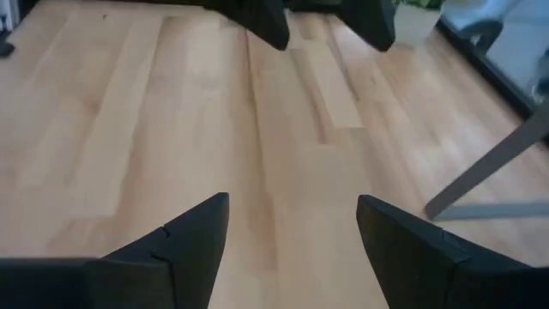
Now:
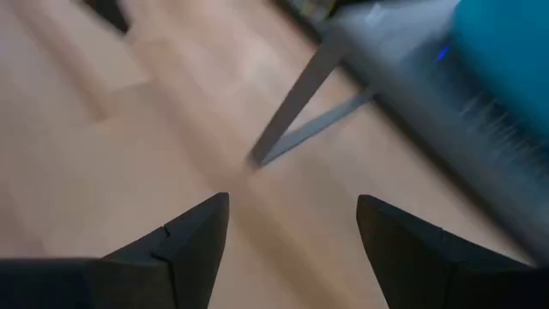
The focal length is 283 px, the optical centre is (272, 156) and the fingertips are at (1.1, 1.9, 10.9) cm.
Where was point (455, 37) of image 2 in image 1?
out of view
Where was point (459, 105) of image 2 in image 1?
out of view
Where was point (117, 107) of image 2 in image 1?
[336, 138]
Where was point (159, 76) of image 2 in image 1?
[371, 127]
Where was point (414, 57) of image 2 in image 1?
out of view
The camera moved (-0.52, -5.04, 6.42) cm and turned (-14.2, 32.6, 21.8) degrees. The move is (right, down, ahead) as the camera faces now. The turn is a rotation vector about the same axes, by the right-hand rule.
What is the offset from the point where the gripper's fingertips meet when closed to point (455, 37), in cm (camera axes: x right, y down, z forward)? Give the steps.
Match in image 1: out of view, so can't triangulate
Estimated depth: about 16.2 cm
Right of the camera: about 10.6 cm
Down from the camera: about -6.9 cm
Offset = (right, down, depth) - fingertips = (10.6, -6.9, 16.2) - (1.1, 1.9, 10.9) = (9.5, -8.8, 5.3) cm
Between the fingers? no
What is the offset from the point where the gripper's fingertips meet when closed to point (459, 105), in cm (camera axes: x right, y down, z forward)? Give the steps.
Match in image 1: out of view, so can't triangulate
Estimated depth: about 12.8 cm
Right of the camera = (x - centre x) * depth / focal length = (459 - 272) * 12.8 / 283 = 8.5 cm
Down from the camera = (y - centre y) * depth / focal length = (105 - 156) * 12.8 / 283 = -2.3 cm
Offset = (right, down, depth) - fingertips = (8.5, -2.3, 12.8) - (1.1, 1.9, 10.9) = (7.4, -4.2, 1.9) cm
Between the fingers? no
